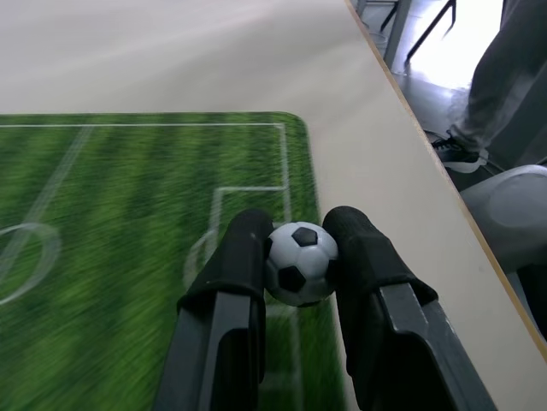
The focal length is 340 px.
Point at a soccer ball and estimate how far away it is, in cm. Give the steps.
Location: (299, 262)
Endpoints: (297, 306), (305, 222)
Apparent size = sqrt((305 - 297)**2 + (306 - 222)**2) = 84 px
True size ~ 2.1 cm
Distance = focal length * true size / apparent size = 340 * 2.1 / 84 = 8.5 cm
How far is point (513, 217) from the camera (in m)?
0.32
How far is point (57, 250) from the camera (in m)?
0.14
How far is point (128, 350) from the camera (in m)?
0.11
